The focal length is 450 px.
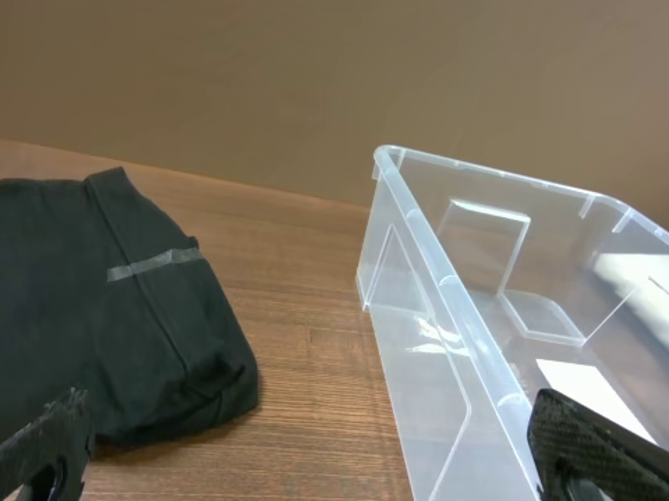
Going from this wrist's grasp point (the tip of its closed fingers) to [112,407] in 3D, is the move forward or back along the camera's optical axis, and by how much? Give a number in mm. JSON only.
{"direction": "forward", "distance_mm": 142}

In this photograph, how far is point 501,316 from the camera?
477 millimetres

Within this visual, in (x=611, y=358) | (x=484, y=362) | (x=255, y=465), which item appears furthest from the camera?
(x=611, y=358)

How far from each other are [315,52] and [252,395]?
1.325 feet

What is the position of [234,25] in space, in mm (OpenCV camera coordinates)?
(-113, -255, 505)

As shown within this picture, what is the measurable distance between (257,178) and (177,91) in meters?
0.15

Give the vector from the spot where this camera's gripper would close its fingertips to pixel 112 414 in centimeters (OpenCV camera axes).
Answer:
(-11.3, 5.3, 14.0)

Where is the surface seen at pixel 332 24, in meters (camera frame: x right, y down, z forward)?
(-0.003, -0.259, 0.516)

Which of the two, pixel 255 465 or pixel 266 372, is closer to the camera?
pixel 255 465

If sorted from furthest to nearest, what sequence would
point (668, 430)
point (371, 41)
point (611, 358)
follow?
point (371, 41)
point (611, 358)
point (668, 430)

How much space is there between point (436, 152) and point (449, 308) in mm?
428

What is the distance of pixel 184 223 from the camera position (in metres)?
0.48

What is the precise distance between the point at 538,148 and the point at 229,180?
42.3cm

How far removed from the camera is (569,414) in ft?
0.27

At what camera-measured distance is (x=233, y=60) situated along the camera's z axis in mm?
525

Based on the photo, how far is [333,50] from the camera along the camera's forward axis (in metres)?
0.53

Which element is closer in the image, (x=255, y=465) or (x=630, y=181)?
(x=255, y=465)

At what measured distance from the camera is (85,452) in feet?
0.30

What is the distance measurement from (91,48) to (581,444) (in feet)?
1.94

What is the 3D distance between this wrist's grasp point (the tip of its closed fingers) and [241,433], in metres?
0.21

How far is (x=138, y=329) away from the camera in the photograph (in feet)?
0.90

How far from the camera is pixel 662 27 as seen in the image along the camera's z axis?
0.56 metres

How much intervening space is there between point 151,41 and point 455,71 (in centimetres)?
36.1

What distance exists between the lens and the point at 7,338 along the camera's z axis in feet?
0.83

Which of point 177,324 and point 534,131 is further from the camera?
point 534,131

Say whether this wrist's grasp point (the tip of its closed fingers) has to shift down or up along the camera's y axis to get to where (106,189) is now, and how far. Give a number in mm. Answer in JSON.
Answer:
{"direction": "up", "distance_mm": 86}

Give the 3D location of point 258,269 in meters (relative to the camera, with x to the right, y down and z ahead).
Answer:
(-0.075, 0.019, 0.445)
